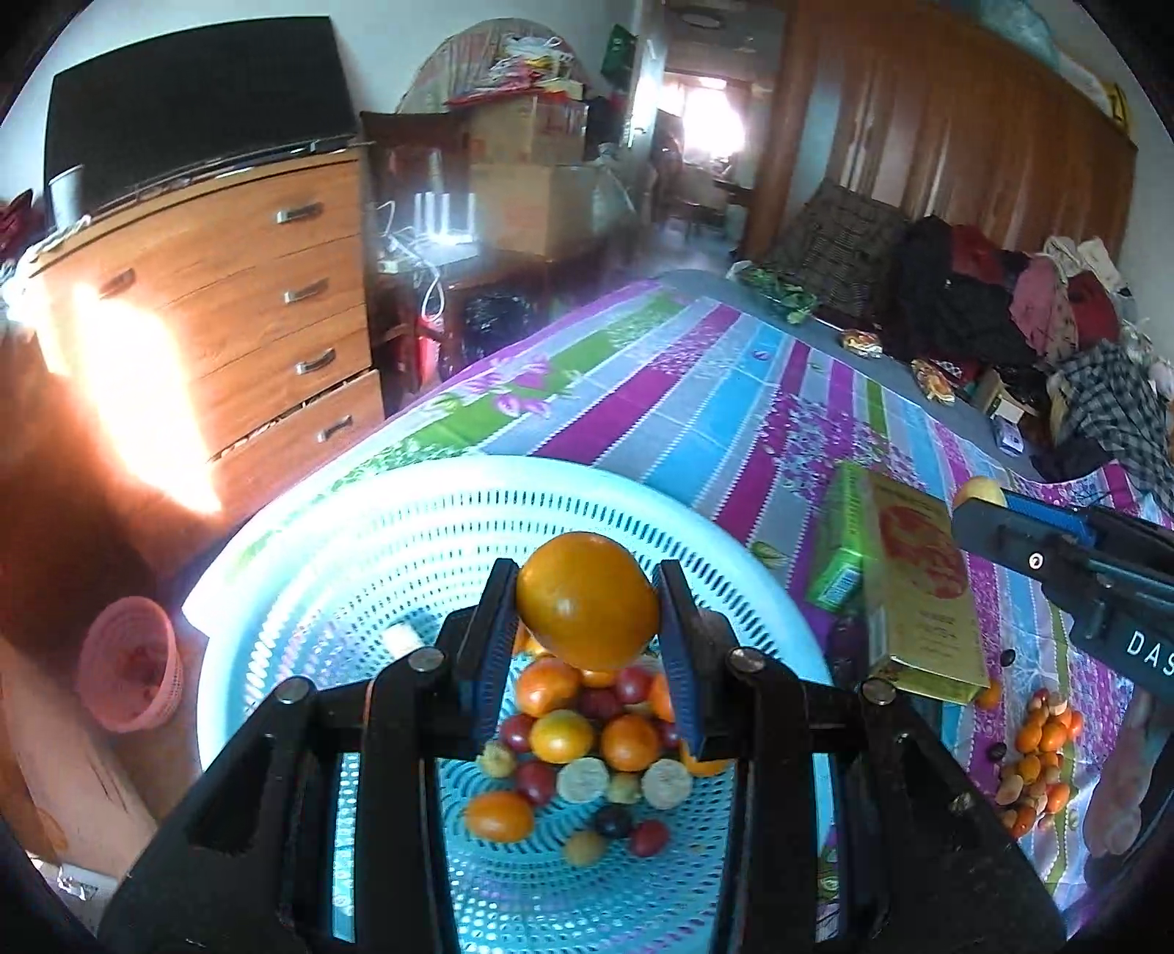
Does the orange fruit at (587, 599) have a width larger than 0.6 inches?
A) No
B) Yes
Answer:
B
Please tell me the depth of the orange fruit at (587, 599) as seen from the camera.
A) 2.2 inches
B) 12.4 inches
C) 6.9 inches
D) 3.9 inches
Answer:
D
How far off is the blue basket at (352, 529) from the orange fruit at (587, 599)?
A) 2.8 inches
B) 8.2 inches
C) 4.8 inches
D) 14.3 inches
Answer:
B
